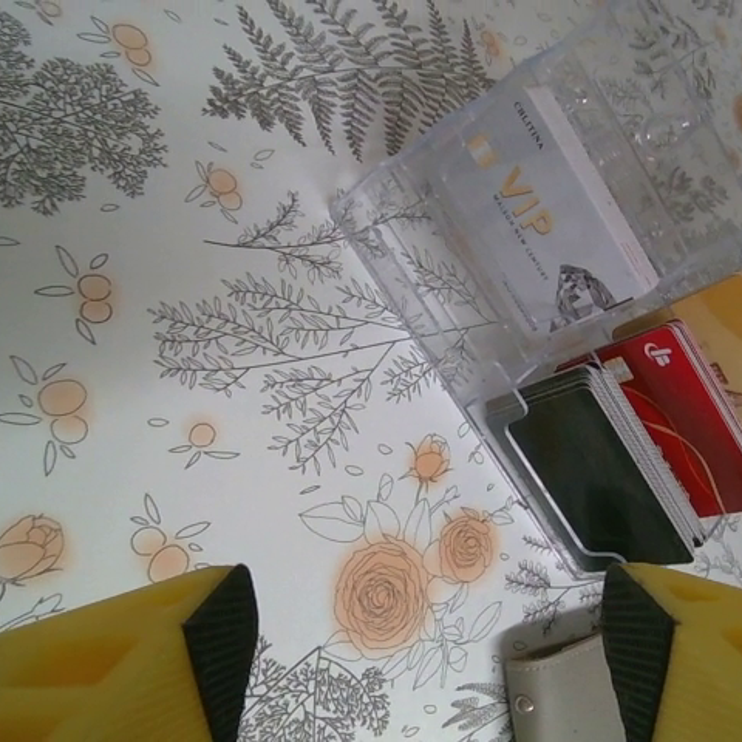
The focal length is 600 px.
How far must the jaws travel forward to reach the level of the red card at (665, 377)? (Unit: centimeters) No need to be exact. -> about 14cm
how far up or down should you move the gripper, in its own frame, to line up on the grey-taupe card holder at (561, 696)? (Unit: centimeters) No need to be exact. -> down by 15cm
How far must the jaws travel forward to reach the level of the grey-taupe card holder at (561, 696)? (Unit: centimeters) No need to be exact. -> about 9cm
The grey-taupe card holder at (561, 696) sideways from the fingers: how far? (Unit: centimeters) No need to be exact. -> right by 5cm
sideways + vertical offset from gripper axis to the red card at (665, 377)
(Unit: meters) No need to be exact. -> right by 0.09m, down by 0.03m
